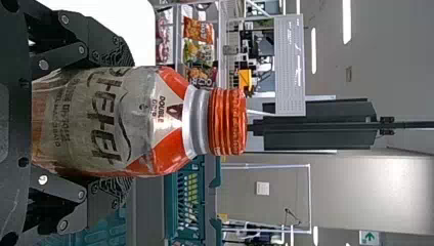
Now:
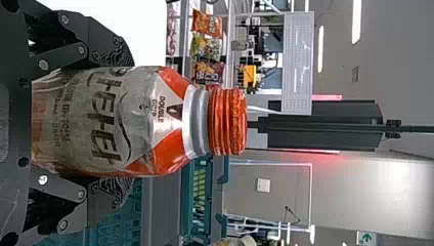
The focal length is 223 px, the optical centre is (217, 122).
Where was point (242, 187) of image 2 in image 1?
[241, 191]
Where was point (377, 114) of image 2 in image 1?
[370, 112]
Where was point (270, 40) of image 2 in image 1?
[263, 44]
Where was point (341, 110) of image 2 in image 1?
[335, 109]
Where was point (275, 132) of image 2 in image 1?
[271, 134]
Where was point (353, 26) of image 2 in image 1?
[344, 27]
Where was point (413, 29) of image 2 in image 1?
[401, 27]
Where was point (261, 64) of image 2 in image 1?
[256, 67]
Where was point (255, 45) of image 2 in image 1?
[249, 50]
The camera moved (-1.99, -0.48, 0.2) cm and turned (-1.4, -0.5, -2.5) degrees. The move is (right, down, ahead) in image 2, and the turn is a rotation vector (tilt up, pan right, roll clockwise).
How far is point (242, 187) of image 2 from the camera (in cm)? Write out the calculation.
Same point in image 1: (241, 191)
Lens distortion: small
With the camera's turn undone = (241, 191) rotated by (1.4, 0.5, 2.5) degrees = (240, 186)
Shift in x = 240 - 242 = -2 px, too small to triangulate
Estimated depth ≈ 226.4 cm
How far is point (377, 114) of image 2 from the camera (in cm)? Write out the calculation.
Same point in image 1: (370, 112)
Lens distortion: small
With the camera's turn undone = (370, 112) rotated by (1.4, 0.5, 2.5) degrees = (373, 113)
Shift in x = 373 - 377 = -4 px, too small to triangulate
Estimated depth ≈ 140.2 cm
